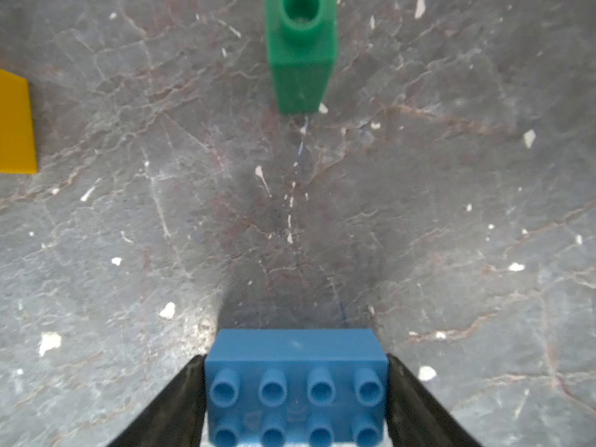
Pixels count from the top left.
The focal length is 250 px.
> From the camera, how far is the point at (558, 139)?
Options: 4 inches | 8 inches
4 inches
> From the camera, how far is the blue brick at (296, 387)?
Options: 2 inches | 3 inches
3 inches
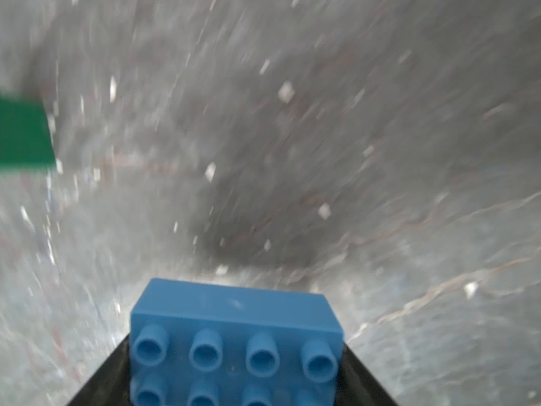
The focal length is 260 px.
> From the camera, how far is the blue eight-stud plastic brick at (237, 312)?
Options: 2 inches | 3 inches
3 inches
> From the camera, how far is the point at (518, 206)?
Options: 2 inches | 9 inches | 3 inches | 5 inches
5 inches
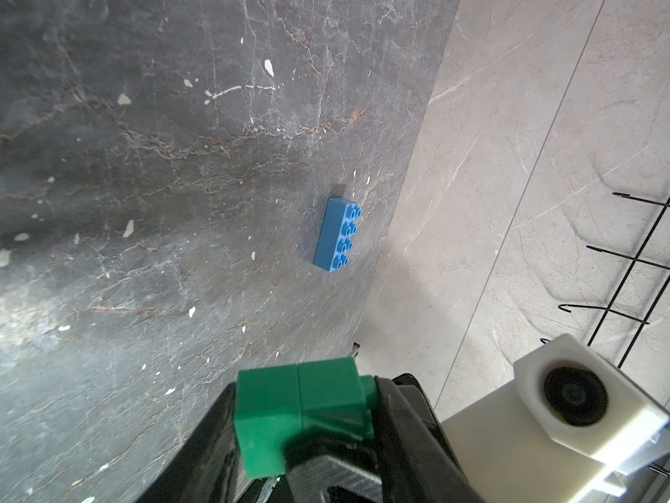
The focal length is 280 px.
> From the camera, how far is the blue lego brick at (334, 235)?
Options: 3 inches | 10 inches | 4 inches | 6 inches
10 inches
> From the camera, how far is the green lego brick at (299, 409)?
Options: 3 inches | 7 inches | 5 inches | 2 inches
3 inches
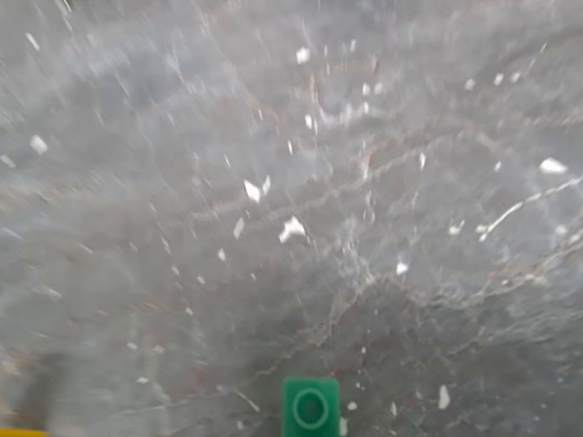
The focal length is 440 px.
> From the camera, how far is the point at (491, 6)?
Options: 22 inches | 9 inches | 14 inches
9 inches
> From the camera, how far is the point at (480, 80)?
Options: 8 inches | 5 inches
8 inches
